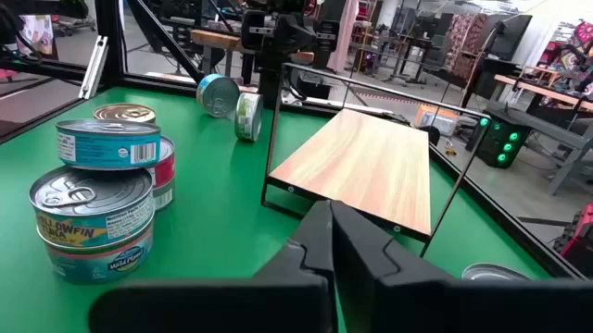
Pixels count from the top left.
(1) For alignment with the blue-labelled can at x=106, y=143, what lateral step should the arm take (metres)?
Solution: 0.159 metres left to line up with the blue-labelled can at x=106, y=143.
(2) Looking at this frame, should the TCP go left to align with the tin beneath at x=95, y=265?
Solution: yes
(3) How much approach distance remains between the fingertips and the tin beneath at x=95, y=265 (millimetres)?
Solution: 98 millimetres more.
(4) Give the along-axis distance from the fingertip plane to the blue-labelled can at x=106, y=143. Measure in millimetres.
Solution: Approx. 129 millimetres.
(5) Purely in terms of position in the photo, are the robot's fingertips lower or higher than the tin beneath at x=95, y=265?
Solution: In the photo, the robot's fingertips appear higher than the tin beneath at x=95, y=265.
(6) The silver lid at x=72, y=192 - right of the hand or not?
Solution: no
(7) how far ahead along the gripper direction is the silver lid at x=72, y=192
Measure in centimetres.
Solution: About 10.8 centimetres, forward only.
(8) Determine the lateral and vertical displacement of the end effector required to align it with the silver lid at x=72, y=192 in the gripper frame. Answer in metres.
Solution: Aligning the claw with the silver lid at x=72, y=192 in the tool frame takes 0.180 metres left and 0.043 metres down.
